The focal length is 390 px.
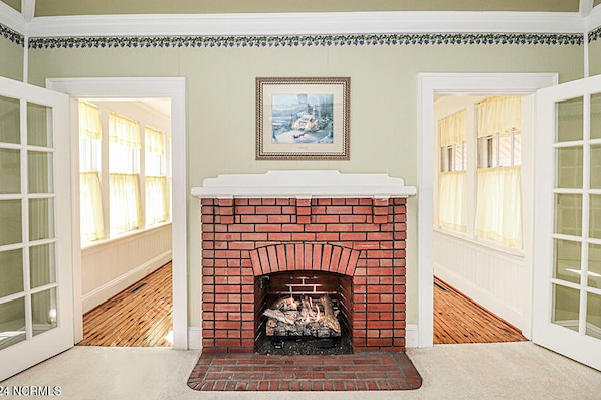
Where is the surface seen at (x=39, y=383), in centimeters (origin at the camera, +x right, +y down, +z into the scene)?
(-162, 114, 238)

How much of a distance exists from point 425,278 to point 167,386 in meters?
1.94

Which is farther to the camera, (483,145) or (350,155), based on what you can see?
(483,145)

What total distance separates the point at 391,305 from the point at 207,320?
1.35 metres

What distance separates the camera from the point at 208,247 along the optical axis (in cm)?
282

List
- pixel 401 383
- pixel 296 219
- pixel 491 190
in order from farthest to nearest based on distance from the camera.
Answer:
1. pixel 491 190
2. pixel 296 219
3. pixel 401 383

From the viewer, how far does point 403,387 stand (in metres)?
2.35

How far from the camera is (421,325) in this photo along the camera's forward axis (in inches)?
117

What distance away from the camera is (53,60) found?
2.91 m

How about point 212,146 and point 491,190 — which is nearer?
point 212,146

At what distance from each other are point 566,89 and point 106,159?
4334 millimetres

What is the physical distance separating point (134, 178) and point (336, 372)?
149 inches

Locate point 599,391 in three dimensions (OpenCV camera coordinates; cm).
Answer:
(176, 113, 232)

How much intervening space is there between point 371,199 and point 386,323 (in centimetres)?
91

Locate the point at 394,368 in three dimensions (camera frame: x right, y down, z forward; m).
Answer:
(0.62, 1.12, 2.58)

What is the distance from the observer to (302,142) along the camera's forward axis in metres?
2.89

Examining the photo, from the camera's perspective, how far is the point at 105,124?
14.1 feet

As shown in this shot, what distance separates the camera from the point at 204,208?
2801mm

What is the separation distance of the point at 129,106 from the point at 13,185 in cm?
268

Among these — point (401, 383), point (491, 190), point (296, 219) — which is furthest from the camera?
point (491, 190)

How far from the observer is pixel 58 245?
109 inches

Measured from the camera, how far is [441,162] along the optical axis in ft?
17.7

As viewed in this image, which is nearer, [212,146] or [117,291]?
[212,146]
